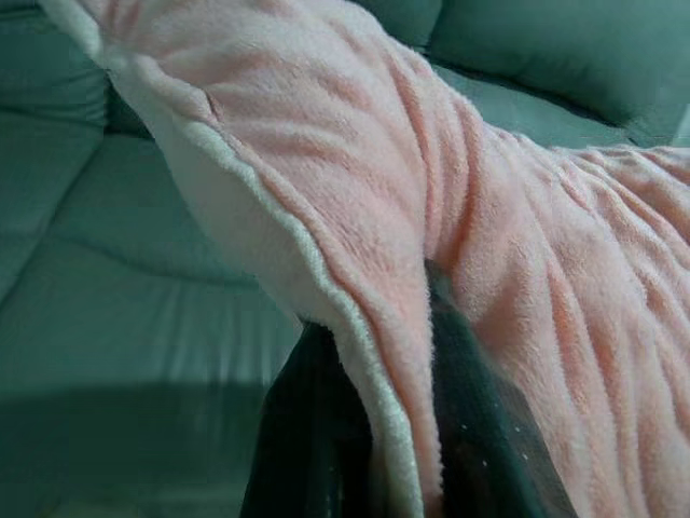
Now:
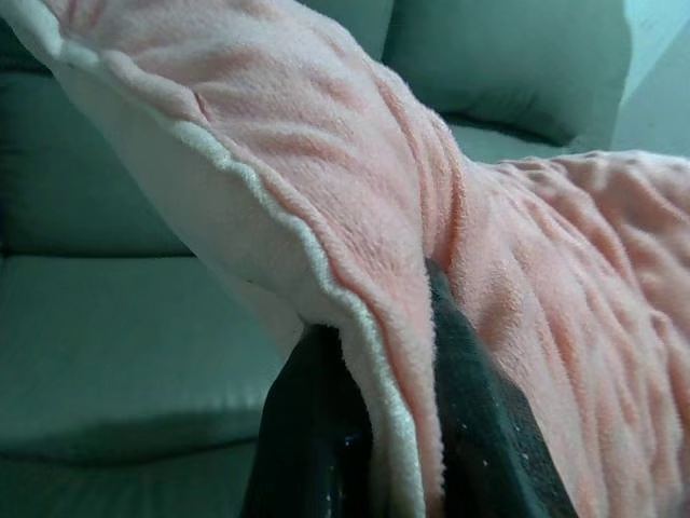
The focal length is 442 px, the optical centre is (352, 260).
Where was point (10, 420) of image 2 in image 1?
[83, 229]
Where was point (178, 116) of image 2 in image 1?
moved
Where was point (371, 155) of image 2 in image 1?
moved
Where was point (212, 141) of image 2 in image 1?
moved
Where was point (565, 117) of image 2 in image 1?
[622, 94]
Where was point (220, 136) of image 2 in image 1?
moved
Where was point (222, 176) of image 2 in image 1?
moved
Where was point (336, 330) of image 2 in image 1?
on the gripper
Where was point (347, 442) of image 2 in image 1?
on the gripper
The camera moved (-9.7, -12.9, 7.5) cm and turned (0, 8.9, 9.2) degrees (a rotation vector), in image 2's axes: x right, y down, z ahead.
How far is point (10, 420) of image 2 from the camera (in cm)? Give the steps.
Same point in image 1: (83, 229)
Lens distortion: small
Corrected for the turn = (83, 229) rotated by (0, -8.9, -9.2) degrees = (-23, 280)
Shift in y = 280 − 420 = -140 px
Pixels from centre = 280 − 260 = 20 px
Depth = (focal length × move down − pixels from centre × move ahead) / shift = (442 × (-12.9) − 20 × 7.5) / (-140) = (-5701.8 − 150) / (-140) = -5851.8 / (-140) = 41.8 cm
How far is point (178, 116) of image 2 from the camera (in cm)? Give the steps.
Same point in image 1: it moved, so can't triangulate
Depth by eye ≈ 8.7 cm
